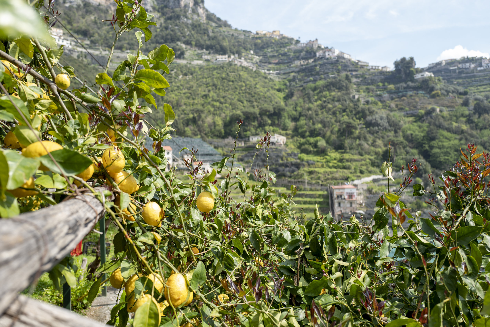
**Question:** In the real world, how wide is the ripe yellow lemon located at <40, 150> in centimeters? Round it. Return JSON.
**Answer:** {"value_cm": 6}

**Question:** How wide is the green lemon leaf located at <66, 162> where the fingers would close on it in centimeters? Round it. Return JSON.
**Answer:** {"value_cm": 5}

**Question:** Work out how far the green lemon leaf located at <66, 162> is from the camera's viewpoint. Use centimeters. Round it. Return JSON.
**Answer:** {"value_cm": 65}

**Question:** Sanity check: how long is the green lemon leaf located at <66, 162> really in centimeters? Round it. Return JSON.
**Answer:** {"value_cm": 11}

